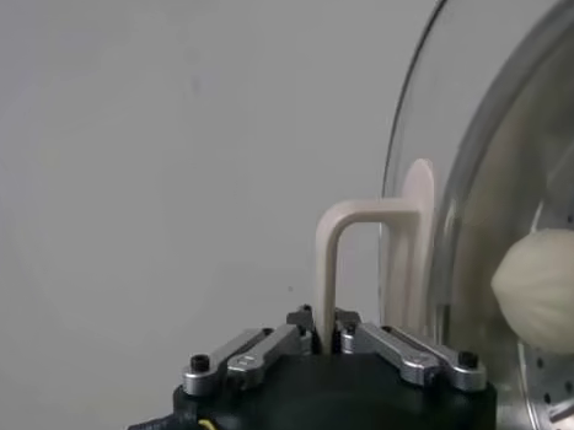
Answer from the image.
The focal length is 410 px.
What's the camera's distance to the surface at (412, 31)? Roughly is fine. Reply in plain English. From the lens, the surface at (412, 31) is about 18 in away.
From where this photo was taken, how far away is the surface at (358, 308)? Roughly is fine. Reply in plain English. The range from the camera to the surface at (358, 308) is 20 in.
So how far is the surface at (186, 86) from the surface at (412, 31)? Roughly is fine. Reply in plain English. The actual distance between the surface at (186, 86) and the surface at (412, 31) is close to 11 in.
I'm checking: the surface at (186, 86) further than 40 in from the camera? No.
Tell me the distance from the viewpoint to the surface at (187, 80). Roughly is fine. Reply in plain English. Relative to the camera, the surface at (187, 80) sits at a depth of 19 in.
